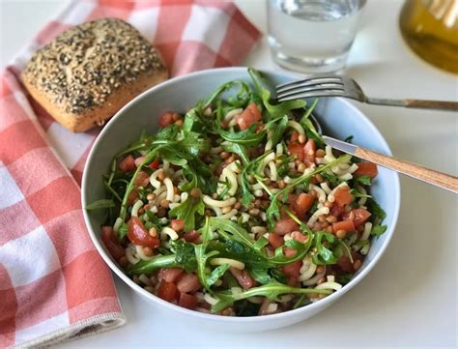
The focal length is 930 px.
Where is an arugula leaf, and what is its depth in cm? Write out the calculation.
Position in the image: (263, 292)
Edges: (212, 306), (330, 291)
Apparent size = sqrt((330 - 212)^2 + (306 - 291)^2) = 119 px
True size: about 7.6 cm
Distance = focal length * true size / apparent size = 930 * 7.6 / 119 = 59.4 cm
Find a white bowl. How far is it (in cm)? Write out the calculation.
Position in the image: (188, 97)
Edges: (93, 146), (397, 216)
Apparent size = sqrt((397 - 93)^2 + (216 - 146)^2) = 312 px
True size: about 23.0 cm
Distance = focal length * true size / apparent size = 930 * 23.0 / 312 = 68.6 cm
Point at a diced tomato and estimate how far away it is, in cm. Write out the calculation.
Position in the image: (112, 243)
Edges: (102, 226), (120, 257)
Apparent size = sqrt((120 - 102)^2 + (257 - 226)^2) = 36 px
True size: about 2.4 cm
Distance = focal length * true size / apparent size = 930 * 2.4 / 36 = 62.0 cm
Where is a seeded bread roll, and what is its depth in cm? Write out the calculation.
Position in the image: (92, 72)
Edges: (32, 94), (156, 51)
Apparent size = sqrt((156 - 32)^2 + (94 - 51)^2) = 131 px
True size: about 10.3 cm
Distance = focal length * true size / apparent size = 930 * 10.3 / 131 = 73.1 cm
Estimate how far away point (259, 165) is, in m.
0.66
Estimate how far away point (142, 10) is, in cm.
81.8
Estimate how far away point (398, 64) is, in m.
0.79
